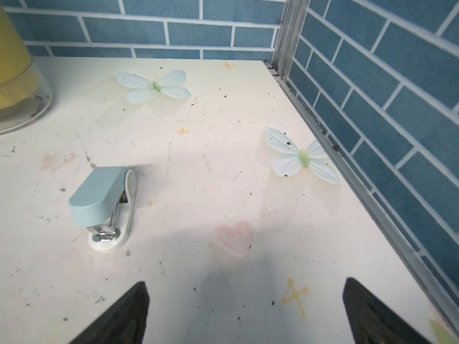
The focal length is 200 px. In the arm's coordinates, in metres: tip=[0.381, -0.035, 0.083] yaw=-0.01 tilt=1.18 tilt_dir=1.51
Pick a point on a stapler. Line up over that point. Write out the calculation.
Stapler: pixel (102, 201)
Spot straight below the gripper: (229, 313)
Offset right in the image ≈ -0.094 m
Offset up in the image ≈ 0.050 m
Image right, in the arm's axes = (cos(yaw), sin(yaw)) = (cos(-0.01), sin(-0.01)) = (1.000, -0.010)
Image up, in the arm's axes = (-sin(yaw), cos(yaw)) = (0.010, 1.000)
Move = offset right * image right + offset up * image up = -0.094 * (1.000, -0.010) + 0.050 * (0.010, 1.000) = (-0.093, 0.051) m
New position = tip + move = (0.381, -0.035) + (-0.093, 0.051) = (0.288, 0.016) m
Length of the move = sqrt((-0.093)^2 + 0.051^2) = 0.106 m
Lined up before moving (within 0.02 m)? 0.106 >= 0.02, so no
